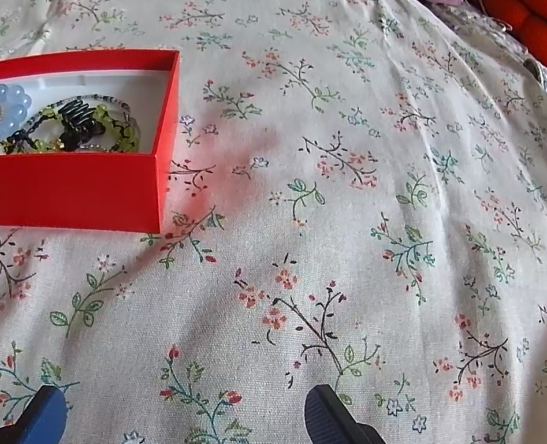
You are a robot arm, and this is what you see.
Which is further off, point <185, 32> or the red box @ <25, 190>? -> Point <185, 32>.
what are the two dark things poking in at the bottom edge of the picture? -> the gripper's fingertips
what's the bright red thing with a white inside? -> it's an open box with some beaded jewelry in it.
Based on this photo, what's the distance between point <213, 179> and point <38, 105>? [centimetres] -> About 11.8cm.
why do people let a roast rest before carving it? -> resting helps the meat hold on to its juices when you slice it.
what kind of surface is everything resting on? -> it's a whitish cloth printed with little flowers and leafy sprigs.
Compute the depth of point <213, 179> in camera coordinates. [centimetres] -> About 21.0cm.
